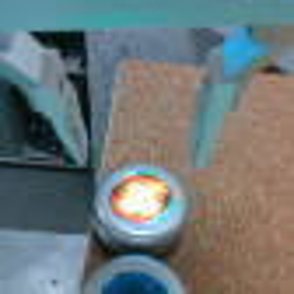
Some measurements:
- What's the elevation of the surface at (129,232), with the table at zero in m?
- 0.036 meters
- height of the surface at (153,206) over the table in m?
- 0.041 meters
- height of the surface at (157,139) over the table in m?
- 0.000 meters
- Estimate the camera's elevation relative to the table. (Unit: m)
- 0.257 meters
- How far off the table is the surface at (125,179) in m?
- 0.041 meters
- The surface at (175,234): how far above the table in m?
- 0.028 meters
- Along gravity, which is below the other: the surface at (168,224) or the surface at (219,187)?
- the surface at (219,187)
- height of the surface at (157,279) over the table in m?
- 0.040 meters
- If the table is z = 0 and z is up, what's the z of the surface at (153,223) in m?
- 0.038 meters
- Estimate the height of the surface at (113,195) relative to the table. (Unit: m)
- 0.039 meters
